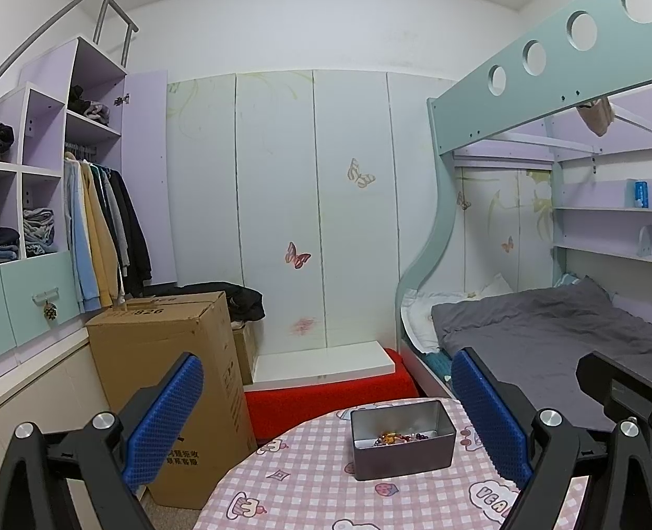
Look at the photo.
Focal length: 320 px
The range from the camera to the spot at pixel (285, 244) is 61 in.
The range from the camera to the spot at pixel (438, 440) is 14 in.
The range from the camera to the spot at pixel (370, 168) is 60 in.
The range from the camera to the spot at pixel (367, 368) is 53 in.
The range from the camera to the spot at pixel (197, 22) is 52 in.
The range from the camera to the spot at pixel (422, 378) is 52 in.
